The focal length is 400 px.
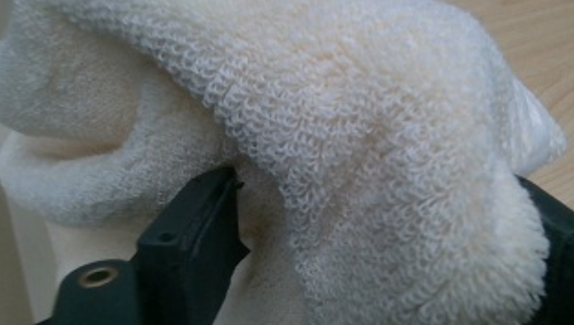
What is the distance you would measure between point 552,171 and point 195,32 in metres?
0.28

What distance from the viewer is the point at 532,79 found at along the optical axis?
312 millimetres

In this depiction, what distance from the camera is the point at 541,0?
36.4 centimetres

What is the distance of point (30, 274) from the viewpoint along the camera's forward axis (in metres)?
0.21

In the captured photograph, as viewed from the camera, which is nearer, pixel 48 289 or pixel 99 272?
pixel 99 272

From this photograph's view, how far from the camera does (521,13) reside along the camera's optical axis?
1.153 ft

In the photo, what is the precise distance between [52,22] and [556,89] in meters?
0.35

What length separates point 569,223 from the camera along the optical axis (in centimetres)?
7.1

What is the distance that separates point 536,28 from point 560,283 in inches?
14.09

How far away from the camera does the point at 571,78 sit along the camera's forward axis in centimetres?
31.8

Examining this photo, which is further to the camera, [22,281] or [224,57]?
[22,281]

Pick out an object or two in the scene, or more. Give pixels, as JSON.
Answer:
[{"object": "towel", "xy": [310, 136]}]

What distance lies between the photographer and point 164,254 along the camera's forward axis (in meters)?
0.07

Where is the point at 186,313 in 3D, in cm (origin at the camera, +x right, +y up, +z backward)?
(-1.7, -2.6, -7.0)

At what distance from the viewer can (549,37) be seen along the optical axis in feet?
1.11

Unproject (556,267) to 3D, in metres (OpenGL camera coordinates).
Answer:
(0.048, -0.019, -0.067)
